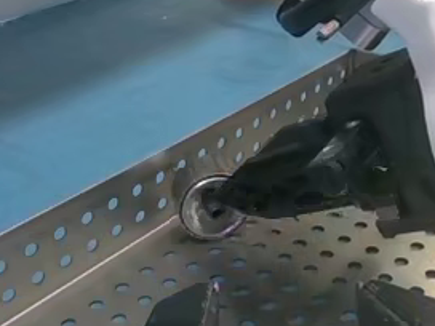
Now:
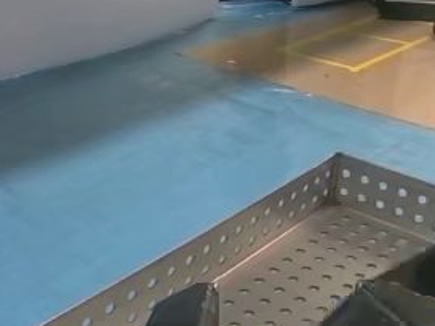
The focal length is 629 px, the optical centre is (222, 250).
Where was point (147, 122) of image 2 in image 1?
[150, 56]
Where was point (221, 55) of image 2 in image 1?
out of view
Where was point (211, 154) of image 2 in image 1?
[225, 84]
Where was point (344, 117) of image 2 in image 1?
hidden
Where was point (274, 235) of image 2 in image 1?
hidden
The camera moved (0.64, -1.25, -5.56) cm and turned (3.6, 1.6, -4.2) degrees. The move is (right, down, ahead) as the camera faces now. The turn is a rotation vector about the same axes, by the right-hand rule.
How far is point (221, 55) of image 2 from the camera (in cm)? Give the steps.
In image 1: out of view, so can't triangulate
Depth by eye ≈ 73.9 cm
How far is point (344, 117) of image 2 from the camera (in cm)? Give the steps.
In image 1: hidden, so can't triangulate
Depth by eye ≈ 58.5 cm
